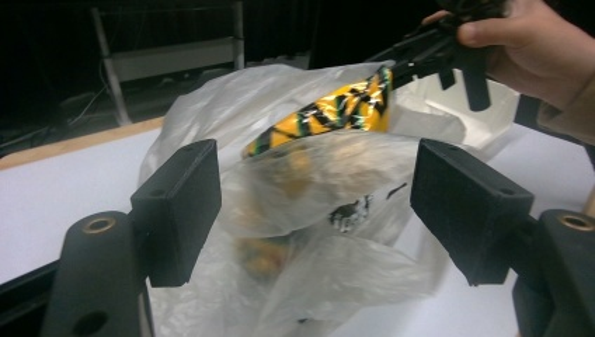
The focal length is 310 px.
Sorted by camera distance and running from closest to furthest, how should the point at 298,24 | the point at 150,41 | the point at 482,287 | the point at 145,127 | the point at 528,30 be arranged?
1. the point at 528,30
2. the point at 482,287
3. the point at 145,127
4. the point at 150,41
5. the point at 298,24

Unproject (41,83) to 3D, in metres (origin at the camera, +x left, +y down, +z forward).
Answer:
(1.124, -0.374, 1.325)

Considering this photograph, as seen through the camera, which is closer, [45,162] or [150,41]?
[45,162]

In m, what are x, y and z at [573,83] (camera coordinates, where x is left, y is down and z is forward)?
(-0.258, -0.080, 0.284)

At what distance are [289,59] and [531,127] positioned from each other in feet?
7.498

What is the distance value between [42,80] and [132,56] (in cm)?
43.4

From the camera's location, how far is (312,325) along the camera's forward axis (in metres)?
0.257

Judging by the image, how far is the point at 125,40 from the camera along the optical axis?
1760mm

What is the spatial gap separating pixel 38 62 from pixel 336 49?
1362 millimetres

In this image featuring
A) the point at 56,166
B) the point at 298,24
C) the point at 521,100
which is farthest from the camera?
the point at 298,24

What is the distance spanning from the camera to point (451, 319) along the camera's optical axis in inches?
10.93

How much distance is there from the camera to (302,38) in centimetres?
264.6

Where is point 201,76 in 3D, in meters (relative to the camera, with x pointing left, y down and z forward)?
(0.719, -0.690, 2.271)

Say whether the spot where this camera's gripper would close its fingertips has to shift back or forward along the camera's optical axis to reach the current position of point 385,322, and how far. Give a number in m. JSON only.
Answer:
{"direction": "forward", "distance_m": 0.159}

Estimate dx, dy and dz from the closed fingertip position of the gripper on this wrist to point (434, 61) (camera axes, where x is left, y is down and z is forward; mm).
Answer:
(-122, -106, 181)

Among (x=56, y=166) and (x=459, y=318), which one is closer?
(x=459, y=318)

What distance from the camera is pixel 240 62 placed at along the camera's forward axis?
2000 millimetres

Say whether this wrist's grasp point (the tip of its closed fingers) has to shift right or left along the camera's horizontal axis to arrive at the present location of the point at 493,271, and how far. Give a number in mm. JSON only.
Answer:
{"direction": "right", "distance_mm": 41}

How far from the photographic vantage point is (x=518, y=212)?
2.83 inches

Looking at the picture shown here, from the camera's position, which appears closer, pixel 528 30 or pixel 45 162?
pixel 528 30

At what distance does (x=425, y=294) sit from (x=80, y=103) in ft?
6.959

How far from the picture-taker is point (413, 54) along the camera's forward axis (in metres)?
0.349

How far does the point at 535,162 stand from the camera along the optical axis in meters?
0.516

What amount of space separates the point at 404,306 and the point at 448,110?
19.05 inches

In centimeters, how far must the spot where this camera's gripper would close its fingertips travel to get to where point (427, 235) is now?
29.5

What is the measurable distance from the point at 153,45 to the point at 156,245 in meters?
2.138

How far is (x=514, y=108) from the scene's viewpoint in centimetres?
54.3
